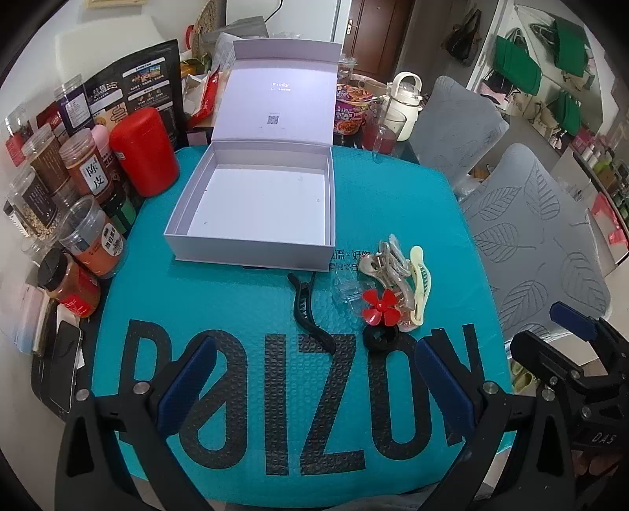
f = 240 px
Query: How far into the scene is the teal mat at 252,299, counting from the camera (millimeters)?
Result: roughly 297 mm
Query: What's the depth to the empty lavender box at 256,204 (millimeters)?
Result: roughly 373 mm
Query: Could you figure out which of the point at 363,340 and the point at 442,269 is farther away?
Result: the point at 442,269
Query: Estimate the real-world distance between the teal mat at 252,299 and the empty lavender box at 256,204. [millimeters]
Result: roughly 160 mm
